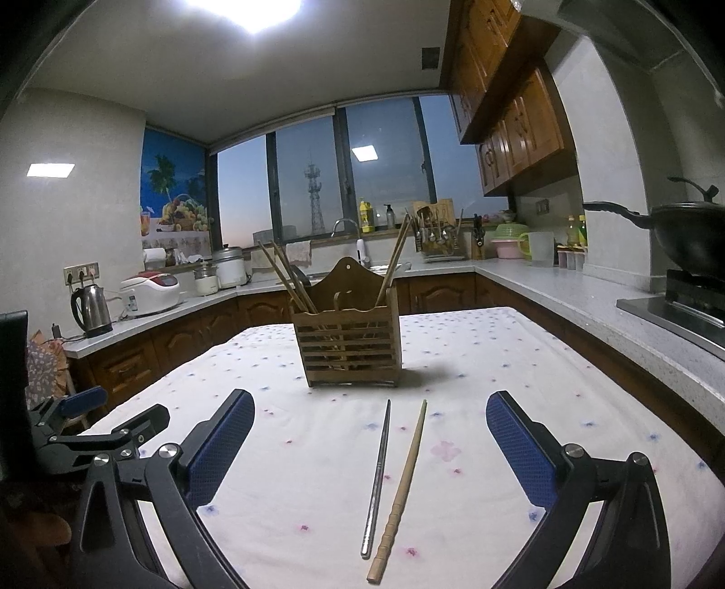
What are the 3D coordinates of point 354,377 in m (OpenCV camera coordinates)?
(-0.021, 0.095, 0.394)

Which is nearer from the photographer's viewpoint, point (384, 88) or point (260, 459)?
point (260, 459)

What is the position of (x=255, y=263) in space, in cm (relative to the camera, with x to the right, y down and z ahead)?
(-91.8, -38.4, 211.7)

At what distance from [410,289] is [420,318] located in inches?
29.88

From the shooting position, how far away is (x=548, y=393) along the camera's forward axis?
28.2cm

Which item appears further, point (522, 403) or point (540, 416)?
point (522, 403)

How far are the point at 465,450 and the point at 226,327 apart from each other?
1577 millimetres

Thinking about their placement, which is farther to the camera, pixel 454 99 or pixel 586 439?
pixel 454 99

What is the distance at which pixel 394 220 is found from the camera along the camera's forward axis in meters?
1.97

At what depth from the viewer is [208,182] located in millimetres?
2151

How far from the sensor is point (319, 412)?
0.33m

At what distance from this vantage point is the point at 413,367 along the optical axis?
1.429 ft

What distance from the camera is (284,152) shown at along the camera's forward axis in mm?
2087

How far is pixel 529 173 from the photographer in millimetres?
1090

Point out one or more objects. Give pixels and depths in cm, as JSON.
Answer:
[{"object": "slatted wooden utensil holder", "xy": [351, 349], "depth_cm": 38.6}, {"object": "metal chopstick", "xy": [378, 475], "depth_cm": 21.7}, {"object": "wooden chopstick", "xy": [401, 489], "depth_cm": 19.7}]

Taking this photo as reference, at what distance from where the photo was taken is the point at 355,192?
207.5 cm

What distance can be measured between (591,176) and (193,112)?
253.1 centimetres

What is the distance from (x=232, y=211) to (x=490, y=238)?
2192mm
